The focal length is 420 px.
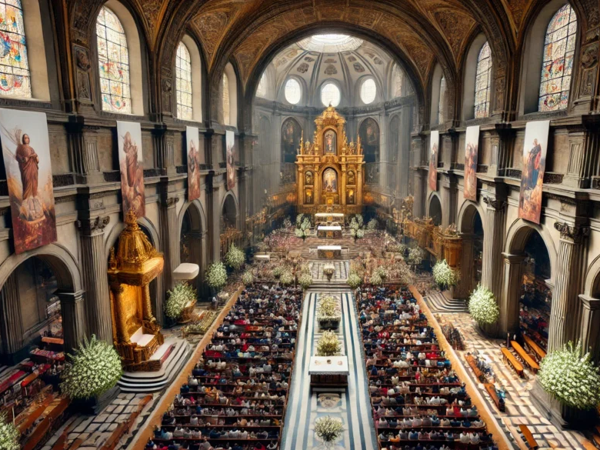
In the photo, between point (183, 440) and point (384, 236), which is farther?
point (384, 236)

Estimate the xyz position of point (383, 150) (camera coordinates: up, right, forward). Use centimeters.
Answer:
(748, 840, 4181)

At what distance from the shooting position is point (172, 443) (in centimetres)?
1181

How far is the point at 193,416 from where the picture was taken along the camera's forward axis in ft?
42.4

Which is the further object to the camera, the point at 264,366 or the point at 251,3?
the point at 251,3

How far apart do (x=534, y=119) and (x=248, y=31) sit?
1639cm

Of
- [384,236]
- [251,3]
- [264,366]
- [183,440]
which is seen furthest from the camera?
[384,236]

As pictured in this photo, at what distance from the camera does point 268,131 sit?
136 ft

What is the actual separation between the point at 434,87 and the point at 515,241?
14.6m

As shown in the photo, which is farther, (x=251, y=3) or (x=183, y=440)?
(x=251, y=3)

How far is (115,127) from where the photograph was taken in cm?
1604

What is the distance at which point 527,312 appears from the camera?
21659 millimetres

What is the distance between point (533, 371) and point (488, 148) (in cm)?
1008

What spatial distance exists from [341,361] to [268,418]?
13.0 ft

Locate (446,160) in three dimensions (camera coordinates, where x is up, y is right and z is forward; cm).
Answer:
(398, 903, 2552)

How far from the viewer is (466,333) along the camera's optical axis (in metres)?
20.0

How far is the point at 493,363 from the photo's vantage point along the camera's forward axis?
1704 centimetres

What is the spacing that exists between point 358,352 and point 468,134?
39.4ft

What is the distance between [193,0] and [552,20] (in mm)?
14640

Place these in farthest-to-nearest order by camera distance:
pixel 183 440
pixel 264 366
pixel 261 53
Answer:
pixel 261 53 → pixel 264 366 → pixel 183 440

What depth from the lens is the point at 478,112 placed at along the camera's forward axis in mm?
22462

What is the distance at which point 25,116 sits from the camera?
11.7m

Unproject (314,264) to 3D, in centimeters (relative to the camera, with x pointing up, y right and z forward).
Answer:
(-299, 112, 3201)
